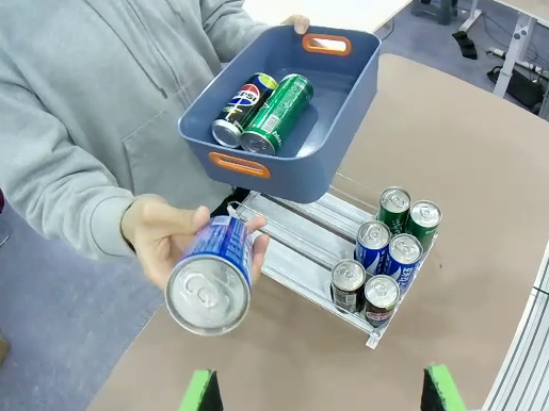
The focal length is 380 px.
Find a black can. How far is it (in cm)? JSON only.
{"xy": [229, 125], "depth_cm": 49.3}
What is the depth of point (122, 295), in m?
1.668
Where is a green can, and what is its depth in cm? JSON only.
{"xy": [272, 125], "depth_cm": 49.2}
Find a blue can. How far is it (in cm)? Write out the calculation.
Location: (404, 252)
Edges: (387, 255), (415, 267)
Apparent span = sqrt((415 - 387)^2 + (267 - 255)^2) = 30 px
Real span: about 4.6 cm
Distance = focal length * real span / apparent span = 380 * 4.6 / 30 = 58.3 cm
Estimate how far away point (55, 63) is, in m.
0.397
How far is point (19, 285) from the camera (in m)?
1.695
